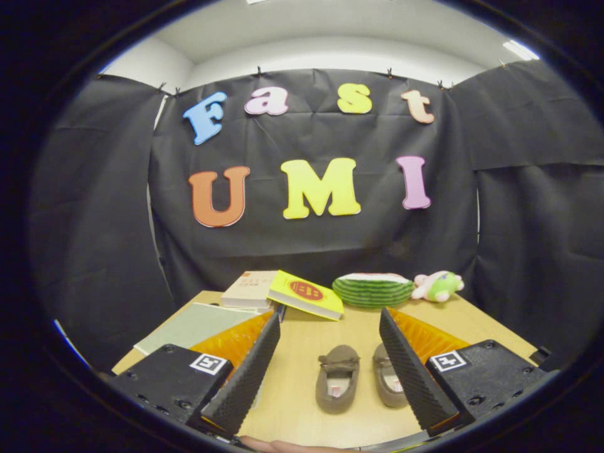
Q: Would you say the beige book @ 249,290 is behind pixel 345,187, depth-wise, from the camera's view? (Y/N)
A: N
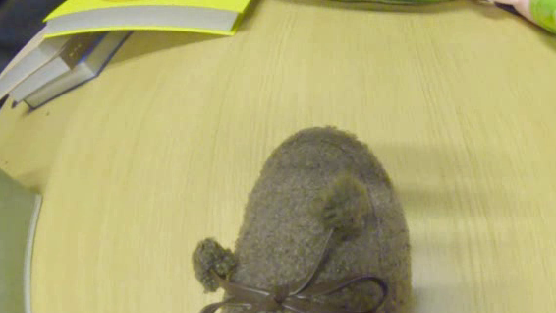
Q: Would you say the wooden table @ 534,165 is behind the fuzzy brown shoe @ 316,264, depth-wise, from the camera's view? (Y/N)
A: Y
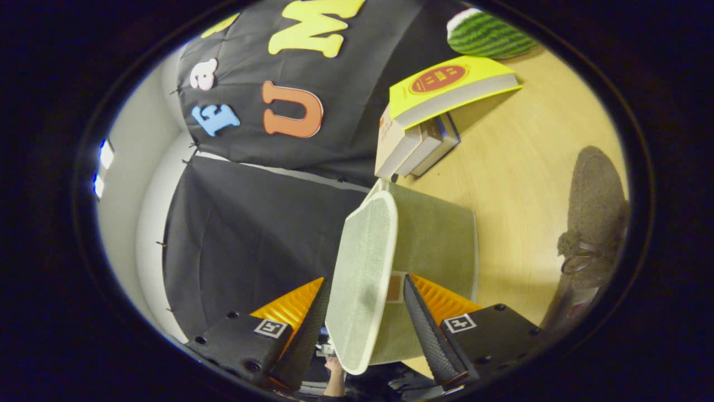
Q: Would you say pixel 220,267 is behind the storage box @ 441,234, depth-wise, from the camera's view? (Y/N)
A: Y
